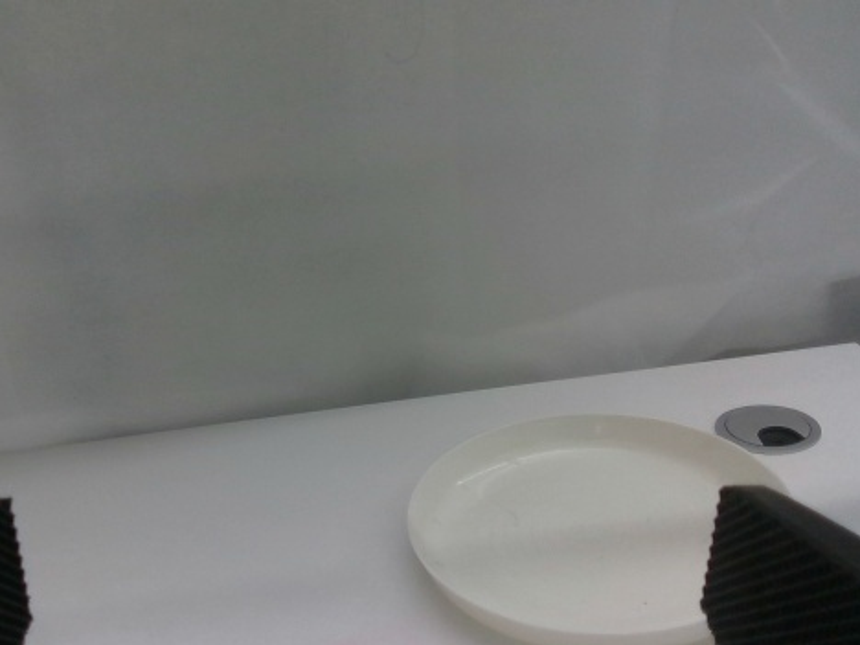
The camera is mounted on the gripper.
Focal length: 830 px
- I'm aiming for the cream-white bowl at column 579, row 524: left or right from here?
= right
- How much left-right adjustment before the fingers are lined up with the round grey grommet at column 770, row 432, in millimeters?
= 246 right
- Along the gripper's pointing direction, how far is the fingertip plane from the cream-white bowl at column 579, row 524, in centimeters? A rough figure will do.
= 27
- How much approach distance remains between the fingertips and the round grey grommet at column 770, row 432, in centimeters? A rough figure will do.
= 34
